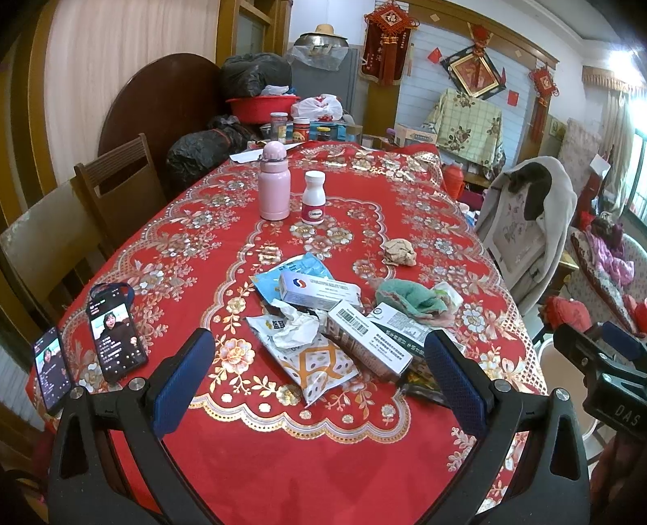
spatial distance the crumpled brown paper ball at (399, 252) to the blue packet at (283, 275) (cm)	21.3
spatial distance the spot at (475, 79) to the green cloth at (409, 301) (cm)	313.0
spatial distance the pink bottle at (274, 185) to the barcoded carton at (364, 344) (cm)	35.6
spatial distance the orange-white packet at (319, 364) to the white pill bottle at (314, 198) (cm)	34.0
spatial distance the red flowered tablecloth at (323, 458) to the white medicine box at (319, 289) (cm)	20.4
